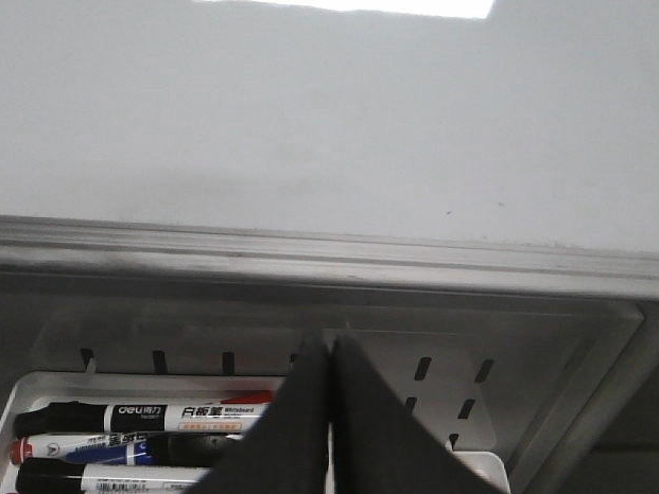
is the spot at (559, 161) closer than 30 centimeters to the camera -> Yes
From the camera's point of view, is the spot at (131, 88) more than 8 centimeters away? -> Yes
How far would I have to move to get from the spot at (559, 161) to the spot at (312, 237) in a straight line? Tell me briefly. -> 10.7 centimeters
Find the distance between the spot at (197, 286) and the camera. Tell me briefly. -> Roughly 20.0 centimeters.
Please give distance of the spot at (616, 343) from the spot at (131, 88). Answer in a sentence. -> I get 27.6 centimeters.
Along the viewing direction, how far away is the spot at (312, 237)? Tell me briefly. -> Depth: 20.0 centimeters.
